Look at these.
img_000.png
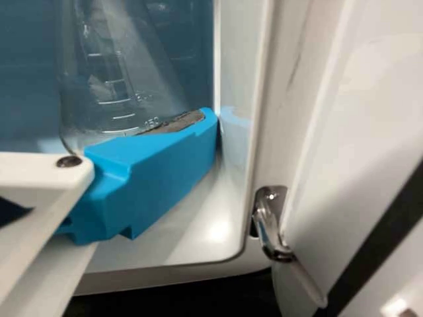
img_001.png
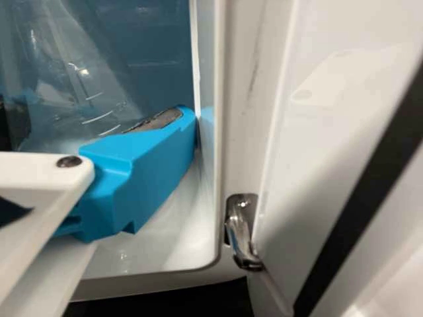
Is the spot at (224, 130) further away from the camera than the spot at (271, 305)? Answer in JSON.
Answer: {"estimate": false}
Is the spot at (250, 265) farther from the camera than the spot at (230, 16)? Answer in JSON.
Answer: {"estimate": true}
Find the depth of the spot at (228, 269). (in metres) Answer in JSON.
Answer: {"estimate_m": 0.142}
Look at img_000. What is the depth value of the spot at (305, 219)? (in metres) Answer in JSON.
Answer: {"estimate_m": 0.092}
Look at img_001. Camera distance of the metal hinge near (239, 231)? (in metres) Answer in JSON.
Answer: {"estimate_m": 0.111}
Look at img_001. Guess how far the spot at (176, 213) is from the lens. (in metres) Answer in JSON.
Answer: {"estimate_m": 0.158}
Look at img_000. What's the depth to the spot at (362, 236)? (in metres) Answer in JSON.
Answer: {"estimate_m": 0.069}
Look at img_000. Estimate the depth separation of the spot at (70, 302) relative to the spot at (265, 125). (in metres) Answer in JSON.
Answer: {"estimate_m": 0.066}
